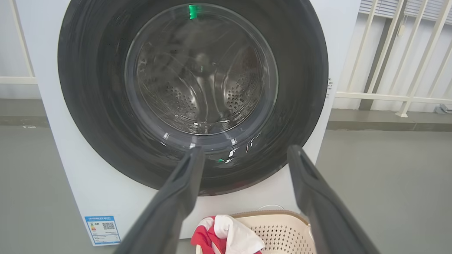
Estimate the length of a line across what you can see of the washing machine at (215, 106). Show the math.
True size: about 59.8 cm
Endpoints: (44, 106), (331, 106)
Size in pixels = 331 - 44 = 287 px
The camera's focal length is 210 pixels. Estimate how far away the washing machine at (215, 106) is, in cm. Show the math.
Depth = focal length * true size / size in pixels = 210 * 59.8 / 287 = 43.8 cm
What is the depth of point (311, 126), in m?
0.453
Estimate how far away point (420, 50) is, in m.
1.288
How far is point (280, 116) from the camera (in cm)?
45.6
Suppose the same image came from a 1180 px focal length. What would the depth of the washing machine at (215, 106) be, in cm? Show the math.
Depth = focal length * true size / size in pixels = 1180 * 59.8 / 287 = 245.9 cm
